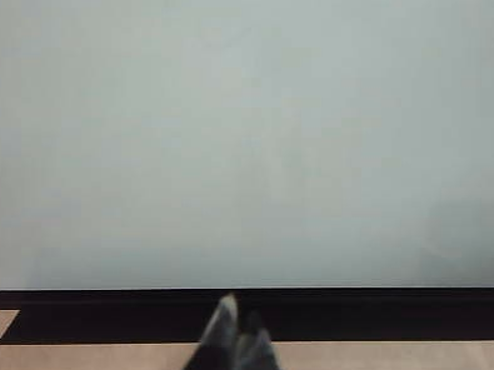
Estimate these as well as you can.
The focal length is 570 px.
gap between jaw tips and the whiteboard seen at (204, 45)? 0.364 metres
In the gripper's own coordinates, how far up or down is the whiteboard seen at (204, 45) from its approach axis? 0.092 metres down
